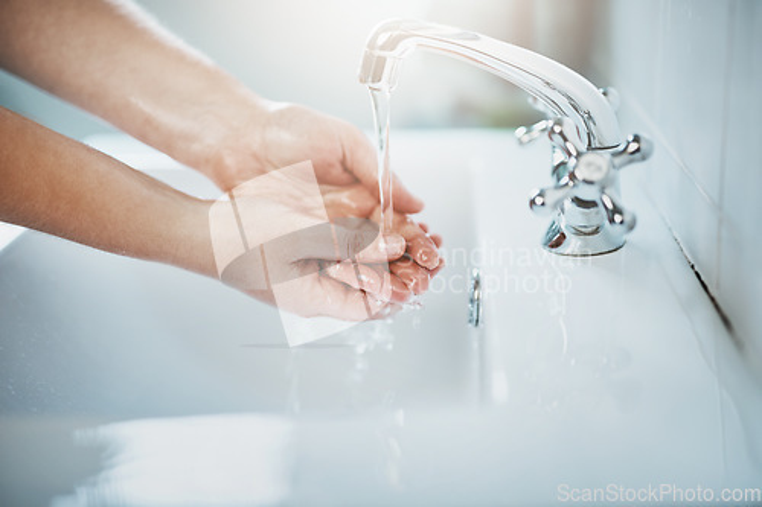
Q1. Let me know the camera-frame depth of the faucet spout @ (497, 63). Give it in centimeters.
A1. That's 79.5 centimeters.

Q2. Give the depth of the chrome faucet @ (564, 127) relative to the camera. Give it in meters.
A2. Roughly 0.810 meters from the viewpoint.

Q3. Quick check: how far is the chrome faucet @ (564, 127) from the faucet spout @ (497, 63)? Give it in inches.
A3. Estimated: 2.4 inches.

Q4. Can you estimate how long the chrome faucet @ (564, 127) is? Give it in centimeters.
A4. Around 20.0 centimeters, longest side.

